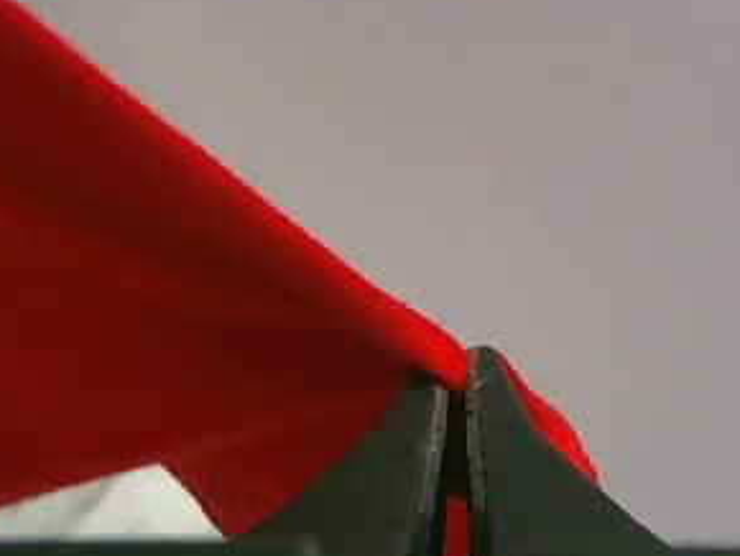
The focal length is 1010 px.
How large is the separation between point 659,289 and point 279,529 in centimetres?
59.6

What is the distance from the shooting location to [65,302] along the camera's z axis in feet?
0.509

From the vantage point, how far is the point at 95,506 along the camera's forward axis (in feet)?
2.082

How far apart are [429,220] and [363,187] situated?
55mm

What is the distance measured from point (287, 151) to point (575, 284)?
23.2 centimetres

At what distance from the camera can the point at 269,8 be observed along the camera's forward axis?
690 mm

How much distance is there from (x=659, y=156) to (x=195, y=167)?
50.8 cm

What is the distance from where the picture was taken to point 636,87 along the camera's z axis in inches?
23.28

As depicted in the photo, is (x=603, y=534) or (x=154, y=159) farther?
(x=154, y=159)

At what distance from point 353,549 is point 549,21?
0.561 meters

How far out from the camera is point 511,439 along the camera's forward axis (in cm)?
10.4

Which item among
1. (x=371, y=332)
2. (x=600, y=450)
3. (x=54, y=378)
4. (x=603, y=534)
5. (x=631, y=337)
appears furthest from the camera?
(x=600, y=450)

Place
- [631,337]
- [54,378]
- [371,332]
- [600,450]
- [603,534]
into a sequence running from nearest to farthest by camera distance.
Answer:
[603,534] → [371,332] → [54,378] → [631,337] → [600,450]

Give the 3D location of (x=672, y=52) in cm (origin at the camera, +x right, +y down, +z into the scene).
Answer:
(17.7, -13.3, 57.0)

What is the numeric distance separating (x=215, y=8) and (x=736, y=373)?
0.436 meters

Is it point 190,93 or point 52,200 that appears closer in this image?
point 52,200

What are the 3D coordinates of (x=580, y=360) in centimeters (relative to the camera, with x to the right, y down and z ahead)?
(14.9, 5.9, 70.2)

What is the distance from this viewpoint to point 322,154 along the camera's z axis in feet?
2.384

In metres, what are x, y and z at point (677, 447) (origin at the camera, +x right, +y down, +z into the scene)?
(0.217, 0.120, 0.696)

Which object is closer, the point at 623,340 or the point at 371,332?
the point at 371,332

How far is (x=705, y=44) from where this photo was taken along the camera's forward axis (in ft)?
1.836

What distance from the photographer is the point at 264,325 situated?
0.147 m

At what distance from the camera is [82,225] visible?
0.152m
